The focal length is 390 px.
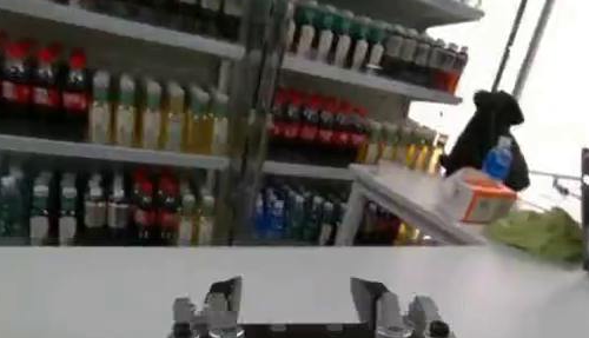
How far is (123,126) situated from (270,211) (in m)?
0.578

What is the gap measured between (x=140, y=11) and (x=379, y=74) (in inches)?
33.96

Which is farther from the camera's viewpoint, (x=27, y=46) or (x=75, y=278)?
(x=27, y=46)

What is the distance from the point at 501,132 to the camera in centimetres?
144.3

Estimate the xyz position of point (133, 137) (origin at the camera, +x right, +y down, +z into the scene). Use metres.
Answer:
(-0.493, -0.097, 1.172)

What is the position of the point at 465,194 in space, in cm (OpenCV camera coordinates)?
(41.8, 6.5, 96.8)

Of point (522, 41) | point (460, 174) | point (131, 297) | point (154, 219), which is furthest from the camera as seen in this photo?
point (522, 41)

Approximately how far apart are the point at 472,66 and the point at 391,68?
3.793 feet

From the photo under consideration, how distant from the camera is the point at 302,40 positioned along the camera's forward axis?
1.351 metres

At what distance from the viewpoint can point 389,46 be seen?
4.923ft

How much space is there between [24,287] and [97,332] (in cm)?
10.1

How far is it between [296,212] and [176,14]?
0.778 meters

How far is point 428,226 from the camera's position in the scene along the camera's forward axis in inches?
40.22

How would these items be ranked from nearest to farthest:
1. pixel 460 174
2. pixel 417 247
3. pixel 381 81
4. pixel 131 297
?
pixel 131 297 < pixel 417 247 < pixel 460 174 < pixel 381 81

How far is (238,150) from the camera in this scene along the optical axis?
1255 millimetres

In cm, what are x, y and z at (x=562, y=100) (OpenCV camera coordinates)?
(192.1, -48.6, 290.7)

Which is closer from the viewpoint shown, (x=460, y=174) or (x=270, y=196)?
(x=460, y=174)

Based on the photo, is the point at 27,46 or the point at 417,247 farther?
the point at 27,46

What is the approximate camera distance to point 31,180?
45.29 inches

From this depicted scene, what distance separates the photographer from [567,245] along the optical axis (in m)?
0.854

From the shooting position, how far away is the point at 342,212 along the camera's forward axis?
1.569 meters

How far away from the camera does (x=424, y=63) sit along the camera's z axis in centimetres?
158.1

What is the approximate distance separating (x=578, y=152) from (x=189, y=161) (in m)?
3.276
